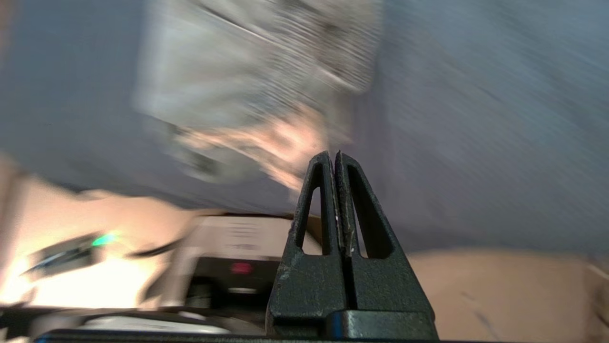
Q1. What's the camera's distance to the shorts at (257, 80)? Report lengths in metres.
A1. Approx. 0.368 metres.

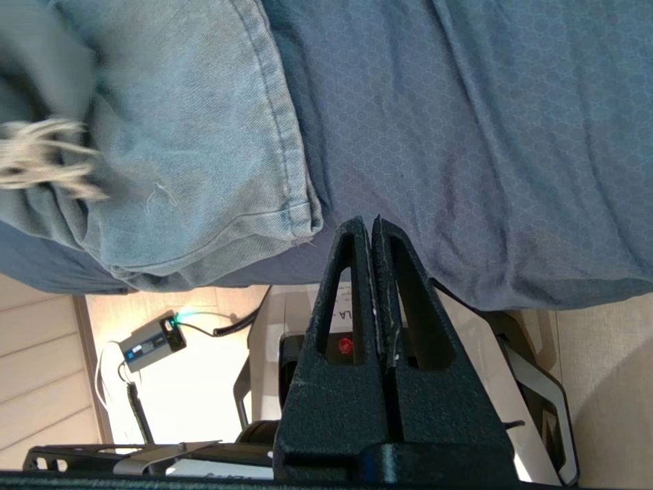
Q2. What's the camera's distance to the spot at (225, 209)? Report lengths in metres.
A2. Approx. 0.311 metres.

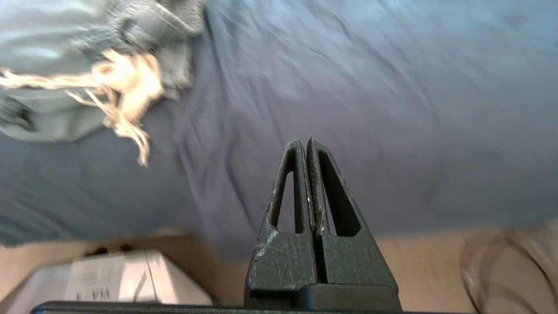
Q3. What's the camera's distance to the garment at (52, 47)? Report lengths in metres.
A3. Approx. 0.318 metres.

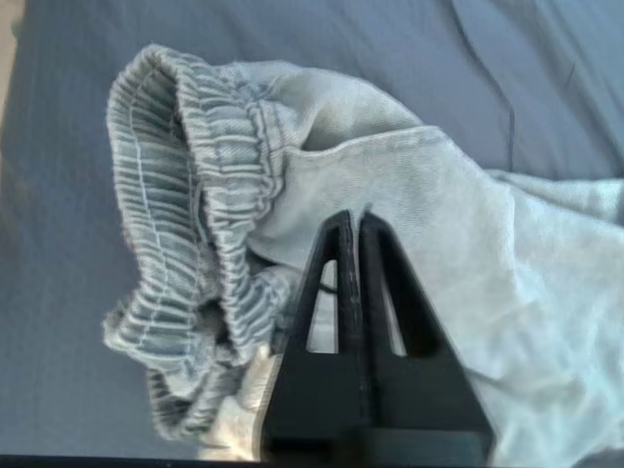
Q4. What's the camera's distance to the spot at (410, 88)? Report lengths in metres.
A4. Approx. 0.337 metres.

